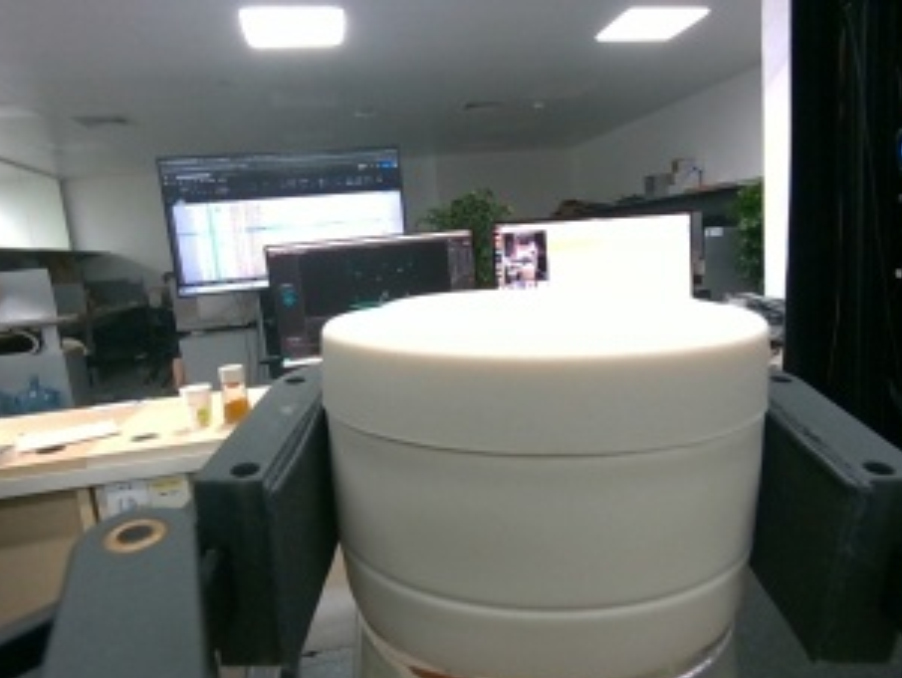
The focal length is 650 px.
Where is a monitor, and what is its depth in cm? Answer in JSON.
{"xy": [249, 201], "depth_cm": 363.5}
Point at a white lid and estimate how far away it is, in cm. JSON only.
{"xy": [539, 371], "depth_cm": 6.3}
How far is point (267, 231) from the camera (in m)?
3.666
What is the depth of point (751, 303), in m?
1.745
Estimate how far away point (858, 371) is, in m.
1.179
